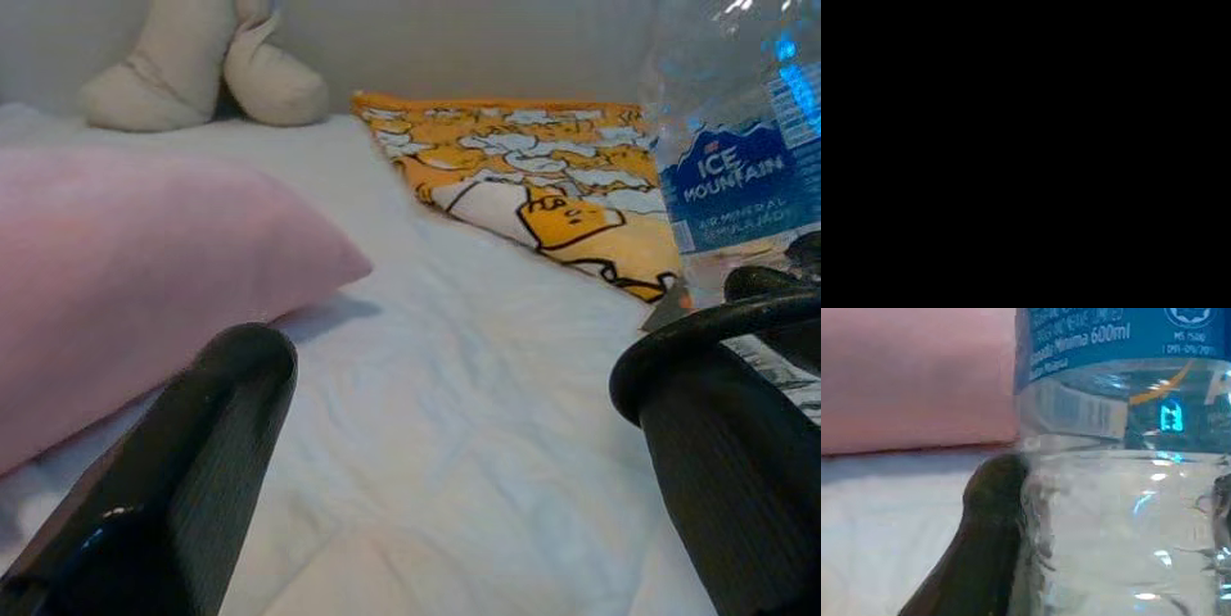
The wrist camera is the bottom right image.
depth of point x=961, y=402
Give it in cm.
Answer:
It's about 38.7 cm away.
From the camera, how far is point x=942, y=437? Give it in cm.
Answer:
That's 41.1 cm.
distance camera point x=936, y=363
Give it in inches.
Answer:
14.7 in from the camera.
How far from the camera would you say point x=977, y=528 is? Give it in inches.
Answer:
Around 2.9 in.
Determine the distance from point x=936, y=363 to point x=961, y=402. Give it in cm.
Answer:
The distance is about 3.4 cm.
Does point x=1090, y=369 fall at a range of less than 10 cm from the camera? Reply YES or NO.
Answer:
YES.
